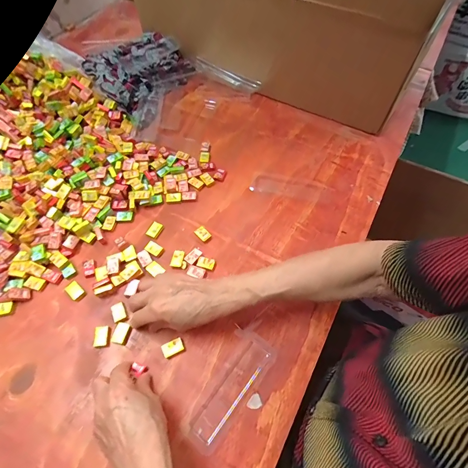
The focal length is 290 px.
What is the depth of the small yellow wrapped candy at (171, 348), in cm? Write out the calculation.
Edge pixels: (162, 353), (183, 343)
Real size ≈ 3.1 cm
Apparent size = √((183 − 162)² + (353 − 343)²) = 23 px
Depth = focal length × real size ÷ apparent size = 290 × 3.1 ÷ 23 = 39.1 cm
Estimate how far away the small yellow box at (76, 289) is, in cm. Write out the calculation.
Edge pixels: (68, 284), (81, 298)
Real size ≈ 2.8 cm
Apparent size = √((81 − 68)² + (298 − 284)²) = 19 px
Depth = focal length × real size ÷ apparent size = 290 × 2.8 ÷ 19 = 42.7 cm
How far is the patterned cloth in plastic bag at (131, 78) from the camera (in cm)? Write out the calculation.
Edge pixels: (99, 90), (178, 45)
Real size ≈ 20.2 cm
Apparent size = √((178 − 99)² + (90 − 45)²) = 91 px
Depth = focal length × real size ÷ apparent size = 290 × 20.2 ÷ 91 = 64.4 cm
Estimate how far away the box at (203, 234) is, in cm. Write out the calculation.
Edge pixels: (197, 228), (208, 240)
Real size ≈ 2.6 cm
Apparent size = √((208 − 197)² + (240 − 228)²) = 16 px
Depth = focal length × real size ÷ apparent size = 290 × 2.6 ÷ 16 = 47.1 cm
